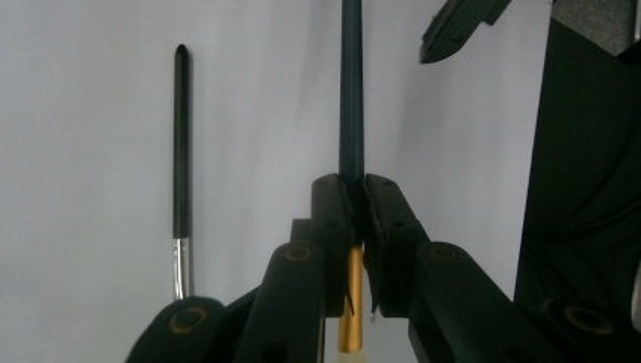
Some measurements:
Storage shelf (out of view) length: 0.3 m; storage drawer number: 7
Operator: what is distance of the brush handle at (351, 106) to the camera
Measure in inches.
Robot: approximately 3.5 inches
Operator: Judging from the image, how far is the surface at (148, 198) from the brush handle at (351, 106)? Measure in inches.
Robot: approximately 5.2 inches
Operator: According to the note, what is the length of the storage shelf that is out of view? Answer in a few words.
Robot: 0.3 m
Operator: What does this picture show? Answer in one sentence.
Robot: A black robotic gripper holds a slim dark-handled brush with a gold ferrule over a pale surface, while another brush with a silver ferrule lies to the left.
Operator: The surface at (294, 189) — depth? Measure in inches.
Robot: approximately 7.1 inches
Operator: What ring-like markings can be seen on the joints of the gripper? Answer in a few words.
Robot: Brownish-gold circles
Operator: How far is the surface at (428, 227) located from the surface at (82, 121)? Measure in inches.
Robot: approximately 7.7 inches
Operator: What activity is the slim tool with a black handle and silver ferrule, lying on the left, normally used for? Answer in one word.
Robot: Painting
